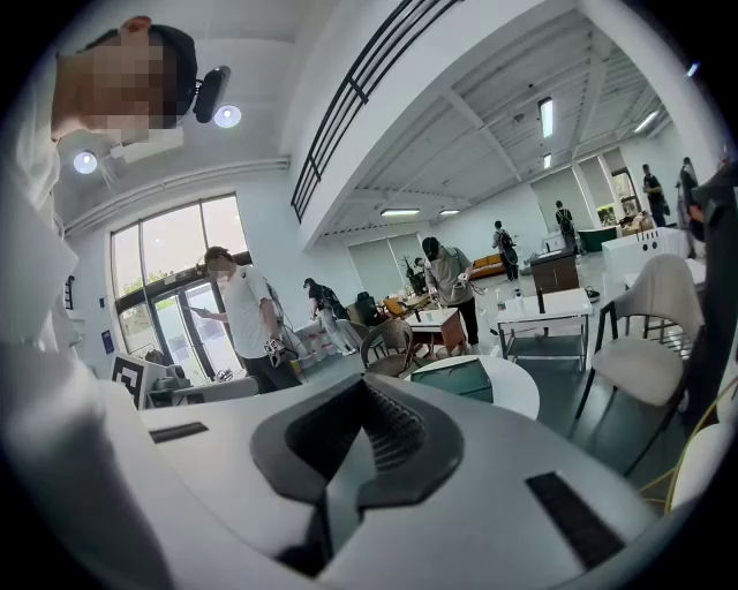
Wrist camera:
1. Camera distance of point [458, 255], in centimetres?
about 188.6 cm
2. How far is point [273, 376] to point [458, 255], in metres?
about 2.251 m
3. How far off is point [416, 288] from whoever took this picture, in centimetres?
about 539.2 cm
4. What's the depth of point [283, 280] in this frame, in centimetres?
about 374.1 cm
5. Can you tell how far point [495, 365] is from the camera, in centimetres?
about 53.2 cm
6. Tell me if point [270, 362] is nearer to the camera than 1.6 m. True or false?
true
